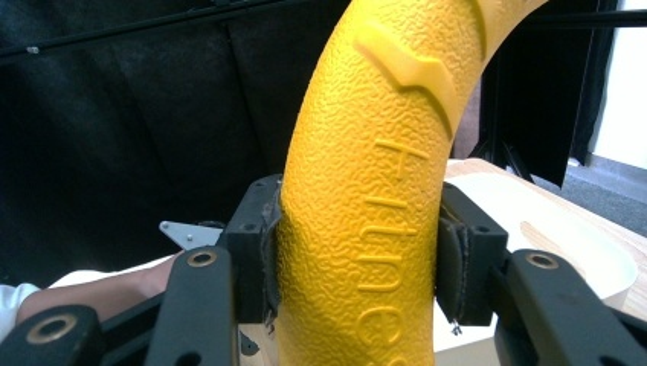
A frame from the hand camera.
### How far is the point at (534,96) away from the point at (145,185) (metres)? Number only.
1.55

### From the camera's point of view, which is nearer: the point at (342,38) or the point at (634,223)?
point at (342,38)

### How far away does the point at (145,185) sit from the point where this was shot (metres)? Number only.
1.28

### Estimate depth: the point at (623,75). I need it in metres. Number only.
1.42

